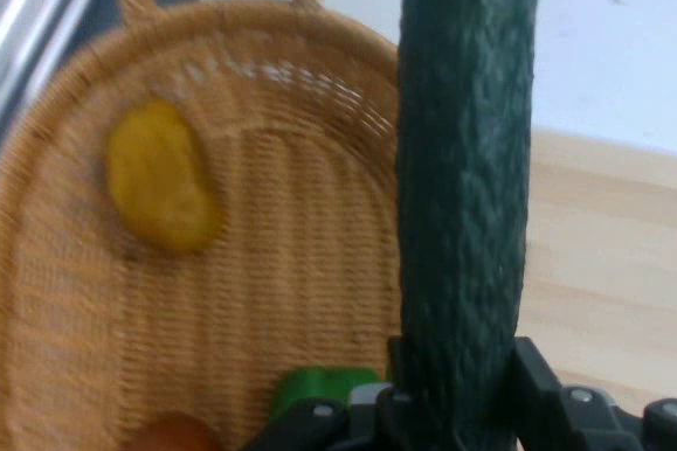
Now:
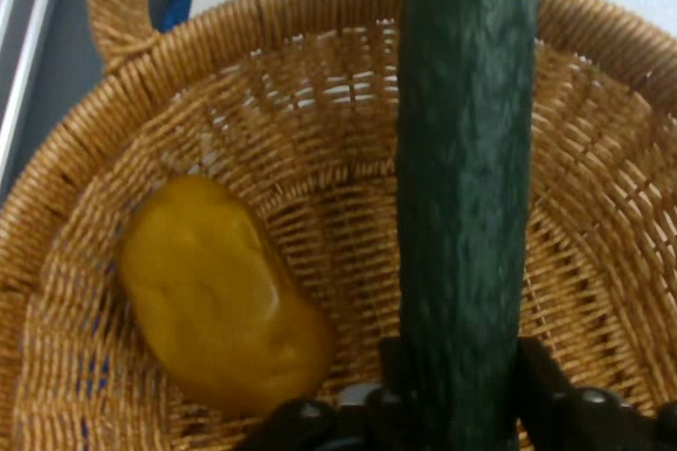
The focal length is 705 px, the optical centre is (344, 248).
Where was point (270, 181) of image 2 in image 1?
[210, 104]
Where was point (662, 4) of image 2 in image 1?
hidden
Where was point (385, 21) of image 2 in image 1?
[296, 23]
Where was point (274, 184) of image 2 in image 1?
[211, 106]
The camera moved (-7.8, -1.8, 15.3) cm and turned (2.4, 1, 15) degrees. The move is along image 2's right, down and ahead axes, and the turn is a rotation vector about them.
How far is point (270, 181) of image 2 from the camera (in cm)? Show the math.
In image 1: (210, 104)
Lens distortion: small
With the camera's turn undone = (210, 104) rotated by (-2.4, -1, -15) degrees = (169, 175)
Disparity in x = 169 - 270 = -101 px
Pixels from centre = 169 - 344 = -175 px
Depth = (focal length · move right - pixels from centre · move ahead) / disparity = (705 · (-7.8) - (-175) · 15.3) / (-101) = (-5499 - (-2677.5)) / (-101) = -2821.5 / (-101) = 27.9 cm
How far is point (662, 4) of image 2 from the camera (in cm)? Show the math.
In image 1: hidden, so can't triangulate
Depth by eye ≈ 31.5 cm
